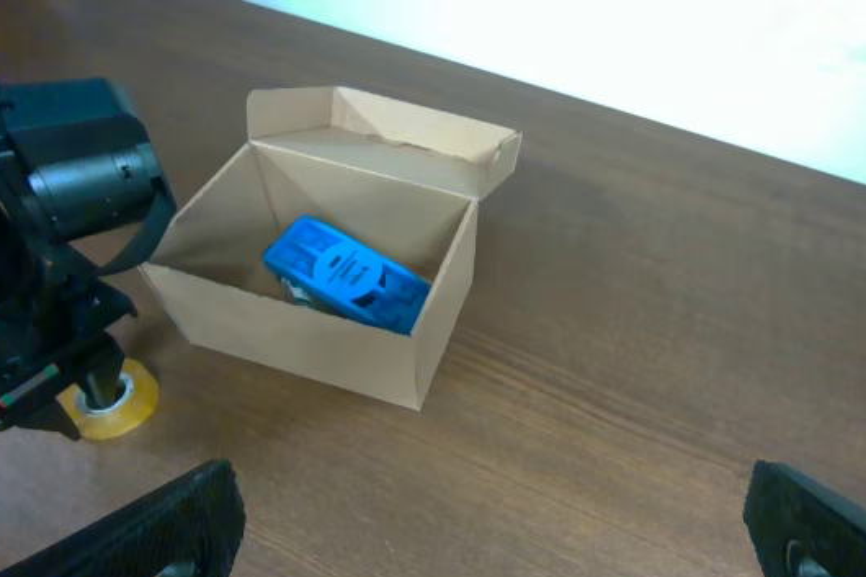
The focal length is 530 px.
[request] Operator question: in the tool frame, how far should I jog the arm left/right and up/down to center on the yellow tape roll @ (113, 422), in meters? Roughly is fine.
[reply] 0.27 m to the left, then 0.16 m down
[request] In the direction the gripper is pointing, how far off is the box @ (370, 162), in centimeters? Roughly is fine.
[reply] 36 cm
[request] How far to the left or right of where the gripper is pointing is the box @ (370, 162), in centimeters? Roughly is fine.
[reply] 11 cm to the left
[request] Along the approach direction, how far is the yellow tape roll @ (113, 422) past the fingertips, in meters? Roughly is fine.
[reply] 0.22 m
